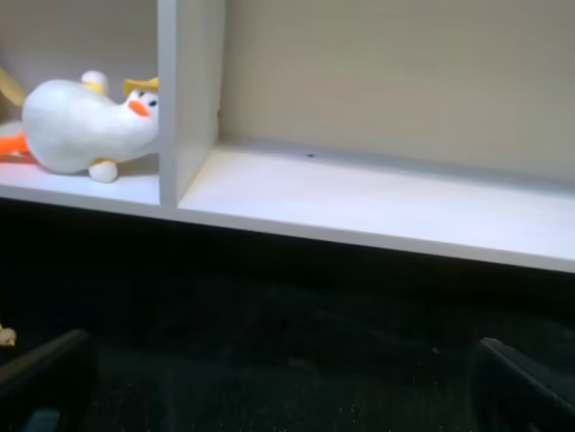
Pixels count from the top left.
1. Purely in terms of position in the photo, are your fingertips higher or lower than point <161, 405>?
Higher
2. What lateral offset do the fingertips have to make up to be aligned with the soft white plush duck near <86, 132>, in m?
Left 0.158m
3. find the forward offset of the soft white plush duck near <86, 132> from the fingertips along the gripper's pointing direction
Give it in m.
0.229m
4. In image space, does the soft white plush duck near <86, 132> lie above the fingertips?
Yes
